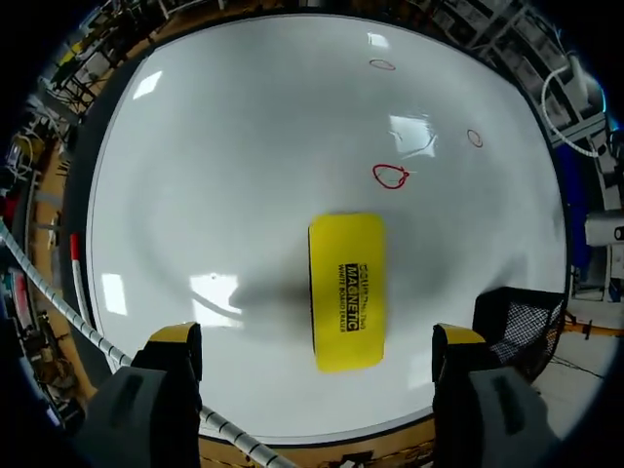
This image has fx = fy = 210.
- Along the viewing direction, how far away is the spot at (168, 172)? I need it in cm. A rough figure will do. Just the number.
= 15
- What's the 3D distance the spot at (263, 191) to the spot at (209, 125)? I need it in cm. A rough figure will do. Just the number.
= 9
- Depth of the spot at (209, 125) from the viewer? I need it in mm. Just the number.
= 153
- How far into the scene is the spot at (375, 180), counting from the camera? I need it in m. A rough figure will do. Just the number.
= 0.16
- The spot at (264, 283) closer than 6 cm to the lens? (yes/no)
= No
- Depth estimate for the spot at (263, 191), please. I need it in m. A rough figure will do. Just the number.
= 0.15
